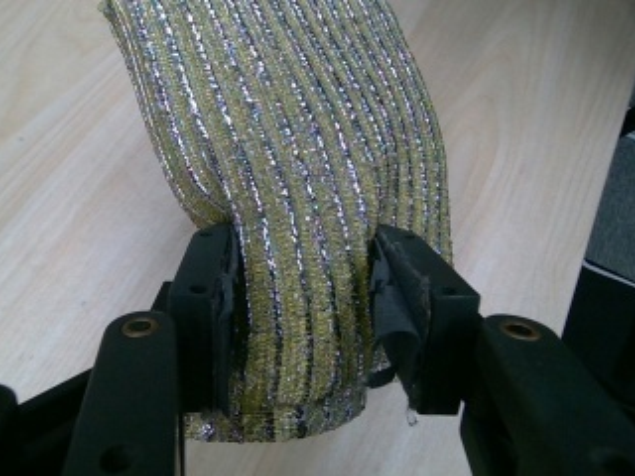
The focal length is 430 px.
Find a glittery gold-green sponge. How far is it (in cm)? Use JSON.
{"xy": [282, 90], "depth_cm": 10.1}
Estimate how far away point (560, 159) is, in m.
0.192
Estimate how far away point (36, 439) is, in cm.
6.3
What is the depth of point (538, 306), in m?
0.166
